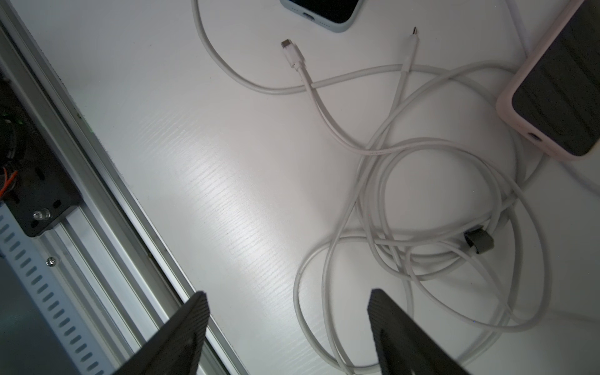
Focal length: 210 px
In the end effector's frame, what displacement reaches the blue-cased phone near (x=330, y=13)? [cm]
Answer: right 3.5 centimeters; up 13.2 centimeters; forward 17.4 centimeters
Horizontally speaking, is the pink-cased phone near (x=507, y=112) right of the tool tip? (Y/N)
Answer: Y
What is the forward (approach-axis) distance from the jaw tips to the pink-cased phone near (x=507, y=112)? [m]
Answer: 0.119 meters
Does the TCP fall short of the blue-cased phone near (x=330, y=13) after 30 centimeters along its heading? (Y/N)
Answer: N
